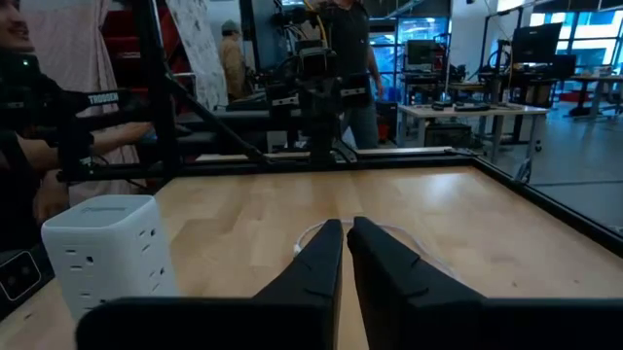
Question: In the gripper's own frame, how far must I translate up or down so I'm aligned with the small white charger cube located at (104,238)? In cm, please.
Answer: It's 5.9 centimetres down in the gripper's frame.

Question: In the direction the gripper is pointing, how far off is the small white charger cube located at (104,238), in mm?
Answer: 90 millimetres.

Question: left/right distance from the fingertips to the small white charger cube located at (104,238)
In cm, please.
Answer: 15.4 centimetres to the left, approximately.

